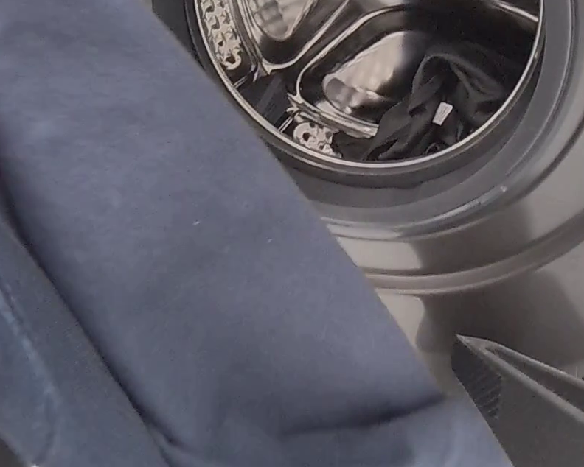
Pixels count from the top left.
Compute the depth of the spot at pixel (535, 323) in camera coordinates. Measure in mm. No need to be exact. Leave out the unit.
308
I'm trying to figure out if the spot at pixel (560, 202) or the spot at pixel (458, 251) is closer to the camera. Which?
spot at pixel (560, 202)
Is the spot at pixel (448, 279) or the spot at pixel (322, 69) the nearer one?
spot at pixel (448, 279)
